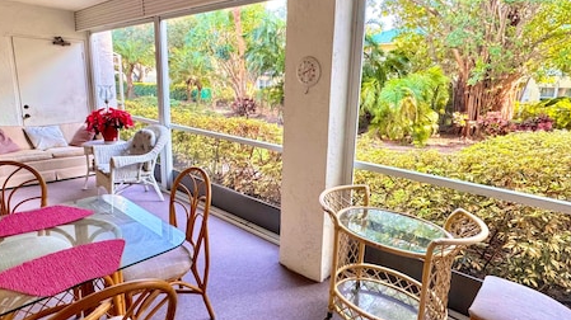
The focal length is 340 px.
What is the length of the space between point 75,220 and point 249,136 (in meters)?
1.90

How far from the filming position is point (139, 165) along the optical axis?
3.73 meters

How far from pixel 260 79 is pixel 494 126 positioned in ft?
6.79

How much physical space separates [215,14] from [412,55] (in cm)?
221

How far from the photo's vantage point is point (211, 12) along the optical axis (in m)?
3.36

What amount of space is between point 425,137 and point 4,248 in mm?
2216

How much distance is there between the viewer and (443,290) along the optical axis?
1.74 m

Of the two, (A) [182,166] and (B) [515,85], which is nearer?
(B) [515,85]

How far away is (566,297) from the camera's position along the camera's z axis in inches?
70.5

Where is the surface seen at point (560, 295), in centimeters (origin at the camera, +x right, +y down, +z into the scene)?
(145, 71, 181)

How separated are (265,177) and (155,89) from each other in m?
2.01

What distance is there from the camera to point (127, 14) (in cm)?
405

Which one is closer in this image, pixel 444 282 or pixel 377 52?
pixel 444 282

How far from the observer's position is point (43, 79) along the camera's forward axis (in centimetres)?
498

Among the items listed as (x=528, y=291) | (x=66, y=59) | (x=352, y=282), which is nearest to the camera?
(x=528, y=291)

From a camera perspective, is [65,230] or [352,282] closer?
[65,230]

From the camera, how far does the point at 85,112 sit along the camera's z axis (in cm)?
548

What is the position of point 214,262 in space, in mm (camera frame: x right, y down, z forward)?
(-551, 788, 2659)

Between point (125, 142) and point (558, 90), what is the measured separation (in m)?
4.08

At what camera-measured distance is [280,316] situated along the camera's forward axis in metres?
2.08

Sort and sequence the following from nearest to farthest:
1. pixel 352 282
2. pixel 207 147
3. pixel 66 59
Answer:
pixel 352 282
pixel 207 147
pixel 66 59

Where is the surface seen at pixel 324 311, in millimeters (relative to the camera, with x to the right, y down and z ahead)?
(245, 938, 2136)

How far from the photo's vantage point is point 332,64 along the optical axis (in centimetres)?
208
